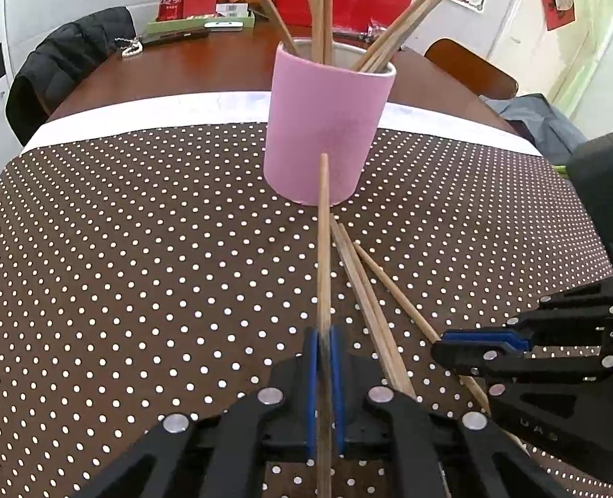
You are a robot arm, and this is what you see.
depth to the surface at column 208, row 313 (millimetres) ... 171
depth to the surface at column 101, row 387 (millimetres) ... 129
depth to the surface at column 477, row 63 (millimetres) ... 802
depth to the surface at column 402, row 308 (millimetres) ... 195
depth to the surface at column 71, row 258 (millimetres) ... 172
